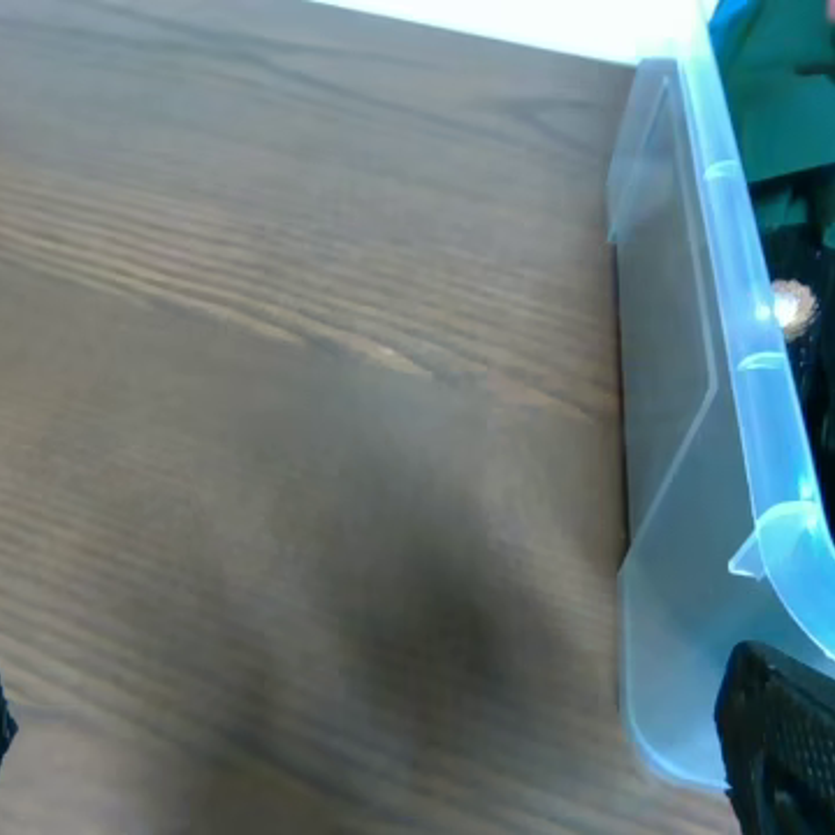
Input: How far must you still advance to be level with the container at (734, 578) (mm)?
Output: The container at (734, 578) is 70 millimeters ahead.
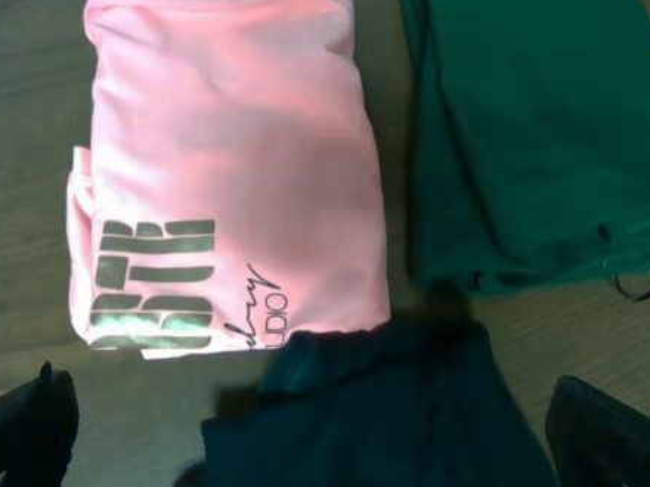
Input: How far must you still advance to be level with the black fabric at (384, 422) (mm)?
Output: The black fabric at (384, 422) is 109 millimeters ahead.
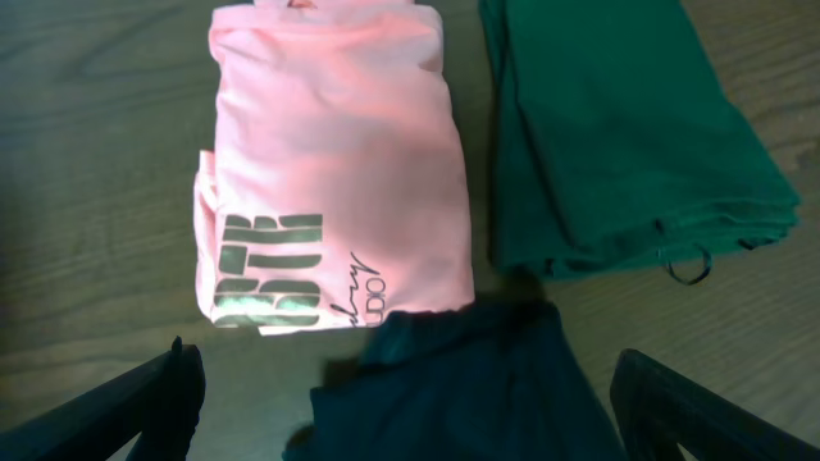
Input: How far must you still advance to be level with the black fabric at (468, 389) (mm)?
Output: The black fabric at (468, 389) is 110 millimeters ahead.
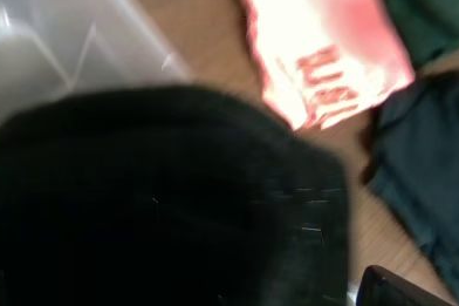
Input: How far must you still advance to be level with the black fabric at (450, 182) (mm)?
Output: The black fabric at (450, 182) is 272 millimeters ahead.
